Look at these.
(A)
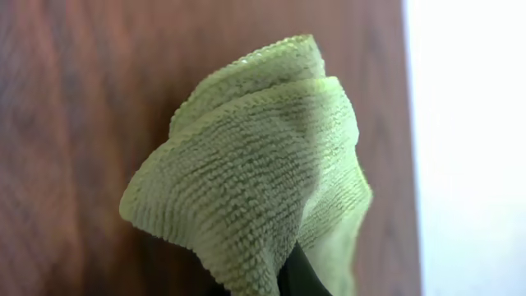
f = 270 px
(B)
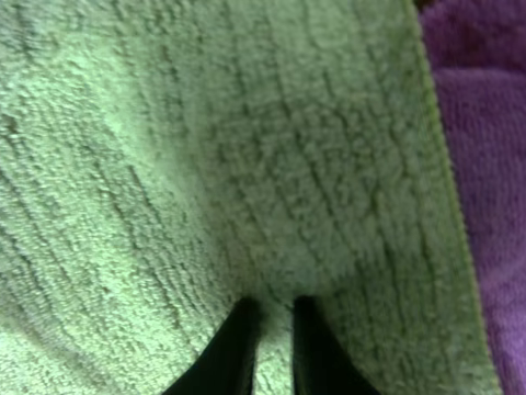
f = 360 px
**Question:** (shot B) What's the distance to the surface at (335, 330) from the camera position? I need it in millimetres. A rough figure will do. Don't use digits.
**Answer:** ninety-one millimetres

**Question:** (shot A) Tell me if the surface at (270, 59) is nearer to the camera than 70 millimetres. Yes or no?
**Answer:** no

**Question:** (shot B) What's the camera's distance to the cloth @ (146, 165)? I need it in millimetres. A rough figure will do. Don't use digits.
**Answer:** eighty millimetres

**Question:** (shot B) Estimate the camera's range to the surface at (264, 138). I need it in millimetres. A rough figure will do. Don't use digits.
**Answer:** seventy-six millimetres

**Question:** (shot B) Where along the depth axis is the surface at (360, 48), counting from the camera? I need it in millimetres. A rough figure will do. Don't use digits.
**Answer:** seventy millimetres

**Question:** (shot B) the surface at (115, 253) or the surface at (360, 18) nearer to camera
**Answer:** the surface at (360, 18)

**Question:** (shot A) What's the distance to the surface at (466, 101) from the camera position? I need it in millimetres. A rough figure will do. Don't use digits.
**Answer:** three hundred thirteen millimetres

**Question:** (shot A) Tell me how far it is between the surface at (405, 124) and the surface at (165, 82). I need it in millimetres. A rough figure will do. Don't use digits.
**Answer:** three hundred five millimetres

